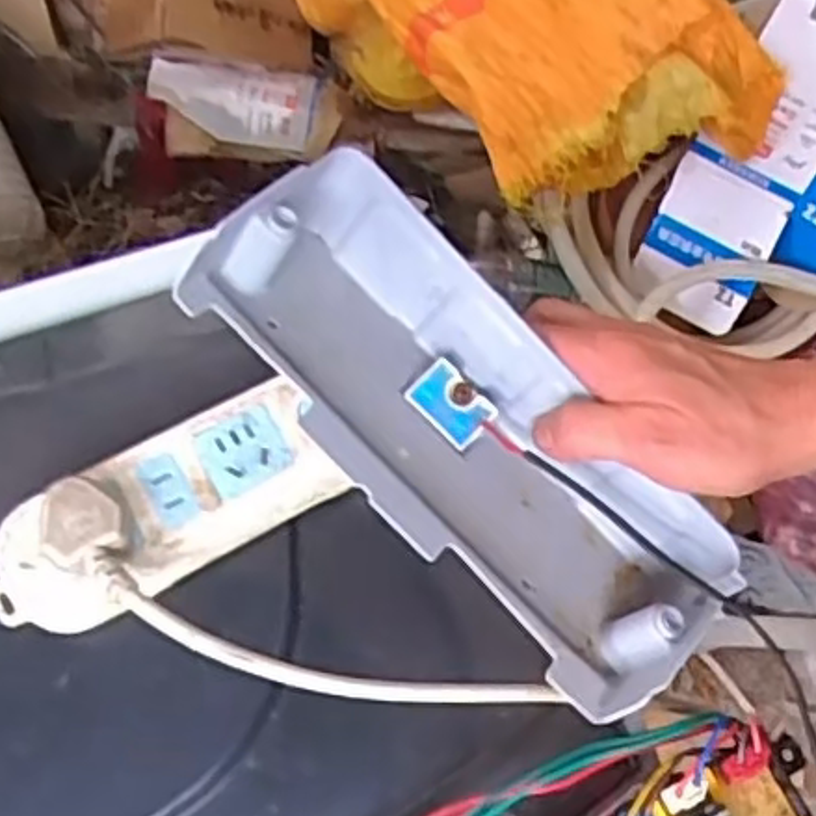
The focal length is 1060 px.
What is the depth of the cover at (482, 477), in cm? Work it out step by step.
Opposite edges: (243, 205), (684, 665)
Real span ≈ 26.8 cm
Span in the image = √((684 - 243)² + (665 - 205)²) = 637 px
Distance from the camera = focal length × real span / span in the image = 1060 × 26.8 / 637 = 44.6 cm
